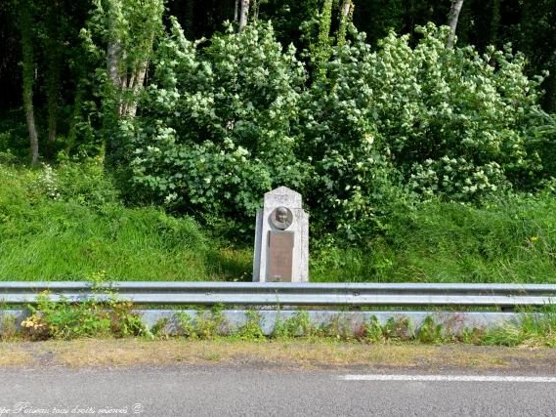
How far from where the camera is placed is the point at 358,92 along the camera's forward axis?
33.8 feet

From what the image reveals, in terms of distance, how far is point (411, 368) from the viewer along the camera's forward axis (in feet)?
17.1

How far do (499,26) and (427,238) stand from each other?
53.5 feet

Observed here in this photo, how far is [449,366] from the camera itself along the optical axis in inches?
208

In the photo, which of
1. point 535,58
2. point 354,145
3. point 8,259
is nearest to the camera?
point 8,259

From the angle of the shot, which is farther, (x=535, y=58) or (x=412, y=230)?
(x=535, y=58)

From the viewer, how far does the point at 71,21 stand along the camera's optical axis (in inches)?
769

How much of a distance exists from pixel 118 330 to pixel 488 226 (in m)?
5.60

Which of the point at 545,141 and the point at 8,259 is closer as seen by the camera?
the point at 8,259

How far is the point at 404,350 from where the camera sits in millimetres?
5715

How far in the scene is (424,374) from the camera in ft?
16.6

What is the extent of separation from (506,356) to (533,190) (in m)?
5.81

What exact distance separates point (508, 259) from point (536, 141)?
3.34 meters

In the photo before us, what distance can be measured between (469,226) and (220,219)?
4013 mm

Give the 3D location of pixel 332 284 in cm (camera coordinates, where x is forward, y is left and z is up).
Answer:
(637, -61, -85)

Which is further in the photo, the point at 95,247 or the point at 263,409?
the point at 95,247

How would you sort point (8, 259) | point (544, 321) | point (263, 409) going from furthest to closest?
1. point (8, 259)
2. point (544, 321)
3. point (263, 409)

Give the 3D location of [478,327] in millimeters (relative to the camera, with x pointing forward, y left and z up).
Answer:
(6312, -2210, -1315)

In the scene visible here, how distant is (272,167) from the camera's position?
9.83m

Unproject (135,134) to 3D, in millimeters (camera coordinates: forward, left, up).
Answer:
(10462, 2593, 1351)

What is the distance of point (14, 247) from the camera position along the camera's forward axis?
8.46m

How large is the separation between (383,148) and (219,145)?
115 inches

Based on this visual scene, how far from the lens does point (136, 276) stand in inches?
321
